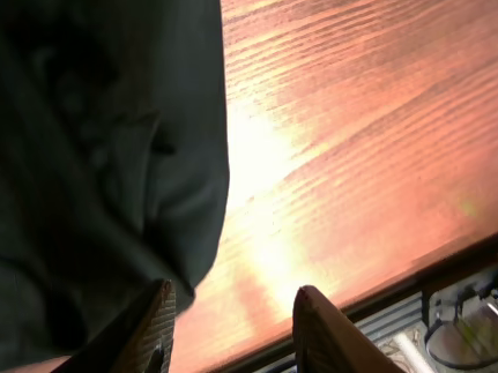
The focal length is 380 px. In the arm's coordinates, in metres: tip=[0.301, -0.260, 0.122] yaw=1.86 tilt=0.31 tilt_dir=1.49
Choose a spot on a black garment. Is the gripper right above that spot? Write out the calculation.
Black garment: at (103, 22)
Spot straight below the gripper: (176, 133)
Gap right in the picture ~ -0.023 m
Gap up in the picture ~ 0.049 m
Picture right, in the arm's axes = (cos(yaw), sin(yaw)) = (cos(1.86), sin(1.86)) = (-0.285, 0.958)
Picture up, in the arm's axes = (-sin(yaw), cos(yaw)) = (-0.958, -0.285)
Move = gap right * picture right + gap up * picture up = -0.023 * (-0.285, 0.958) + 0.049 * (-0.958, -0.285) = (-0.040, -0.036) m
Goal = tip + move = (0.301, -0.260) + (-0.040, -0.036) = (0.261, -0.296) m
Distance to move = sqrt((-0.040)**2 + (-0.036)**2) = 0.054 m
Lined up (within 0.02 m)? 0.054 >= 0.02, so no
